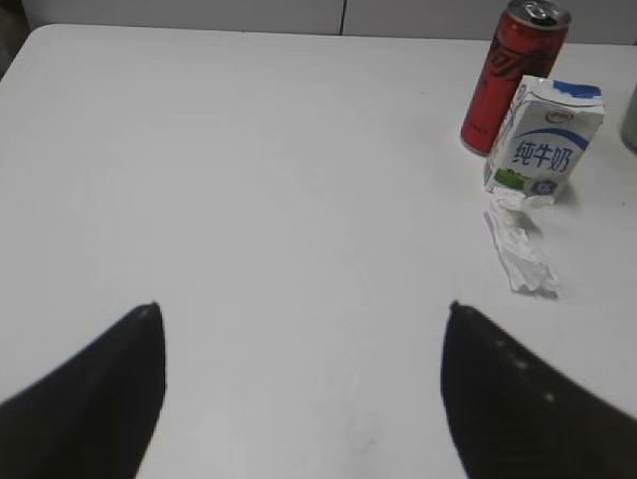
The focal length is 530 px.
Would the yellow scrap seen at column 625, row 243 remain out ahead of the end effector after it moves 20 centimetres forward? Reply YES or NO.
Yellow scrap not visible
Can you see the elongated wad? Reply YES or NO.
YES
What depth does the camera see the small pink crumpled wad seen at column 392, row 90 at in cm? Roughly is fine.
Not in the image
